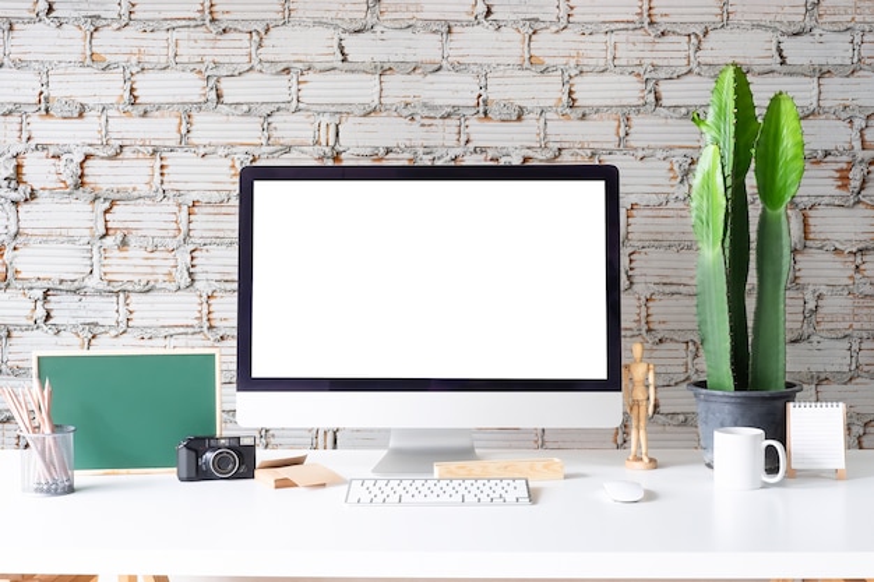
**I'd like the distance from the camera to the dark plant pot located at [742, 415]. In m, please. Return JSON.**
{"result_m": 2.14}

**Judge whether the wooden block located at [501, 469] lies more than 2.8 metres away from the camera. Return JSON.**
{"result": false}

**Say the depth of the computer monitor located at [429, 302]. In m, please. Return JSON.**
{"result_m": 2.18}

